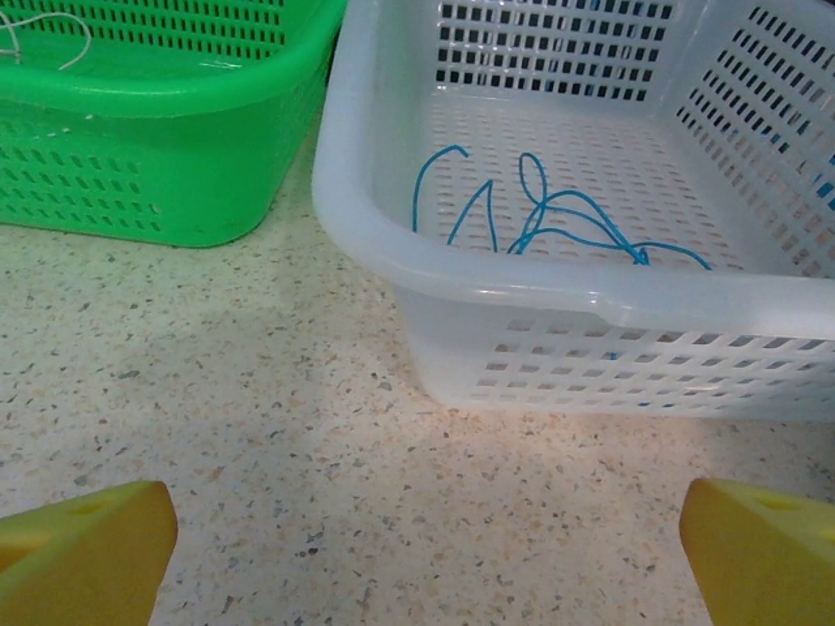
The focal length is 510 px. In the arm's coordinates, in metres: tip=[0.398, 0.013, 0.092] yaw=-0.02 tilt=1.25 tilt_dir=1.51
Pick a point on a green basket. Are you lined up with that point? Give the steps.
Green basket: at (163, 140)
Where the gripper would land if lowered vertically: below the image
Offset right in the image ≈ -0.098 m
Offset up in the image ≈ 0.140 m
Image right, in the arm's axes = (cos(yaw), sin(yaw)) = (cos(-0.02), sin(-0.02)) = (1.000, -0.020)
Image up, in the arm's axes = (-sin(yaw), cos(yaw)) = (0.020, 1.000)
Move = offset right · image right + offset up · image up = -0.098 · (1.000, -0.020) + 0.140 · (0.020, 1.000) = (-0.095, 0.142) m
New position = tip + move = (0.398, 0.013) + (-0.095, 0.142) = (0.303, 0.155) m
Distance to move = √((-0.095)² + 0.142²) = 0.171 m
Lined up (within 0.02 m)? 0.171 ≥ 0.02, so no
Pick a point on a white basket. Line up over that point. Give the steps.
White basket: at (683, 111)
Where the gripper would land if lowered vertically: below the image
Offset right in the image ≈ 0.202 m
Offset up in the image ≈ 0.339 m
Image right, in the arm's axes = (cos(yaw), sin(yaw)) = (cos(-0.02), sin(-0.02)) = (1.000, -0.020)
Image up, in the arm's axes = (-sin(yaw), cos(yaw)) = (0.020, 1.000)
Move = offset right · image right + offset up · image up = 0.202 · (1.000, -0.020) + 0.339 · (0.020, 1.000) = (0.209, 0.335) m
New position = tip + move = (0.398, 0.013) + (0.209, 0.335) = (0.607, 0.348) m
Distance to move = √(0.209² + 0.335²) = 0.395 m
Lined up to begin with (within 0.02 m)? 0.395 ≥ 0.02, so no
